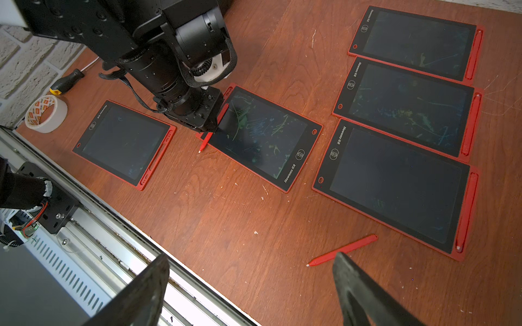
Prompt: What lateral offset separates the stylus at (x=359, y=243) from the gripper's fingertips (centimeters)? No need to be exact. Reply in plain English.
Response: The horizontal offset in the image from the tool tip to the stylus at (x=359, y=243) is 16 cm to the right.

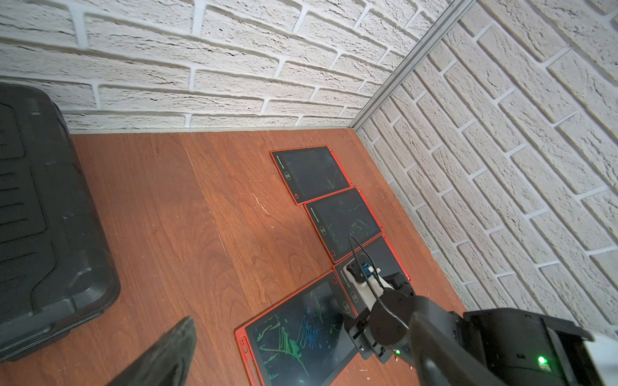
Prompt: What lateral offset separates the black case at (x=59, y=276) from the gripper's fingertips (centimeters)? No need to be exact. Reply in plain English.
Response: The horizontal offset in the image from the tool tip to the black case at (x=59, y=276) is 23 cm to the left.

